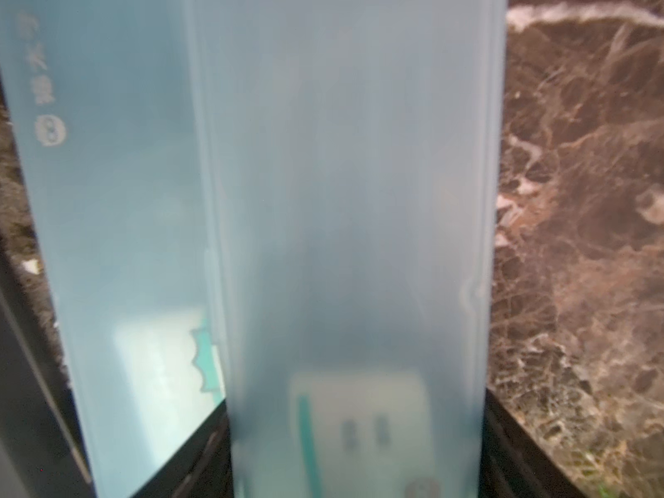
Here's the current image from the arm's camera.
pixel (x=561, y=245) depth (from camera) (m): 0.101
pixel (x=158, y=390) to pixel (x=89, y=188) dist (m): 0.078
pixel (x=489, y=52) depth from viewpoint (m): 0.093
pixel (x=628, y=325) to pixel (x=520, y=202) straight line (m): 0.063
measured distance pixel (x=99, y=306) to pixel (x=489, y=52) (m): 0.171
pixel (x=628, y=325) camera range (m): 0.102
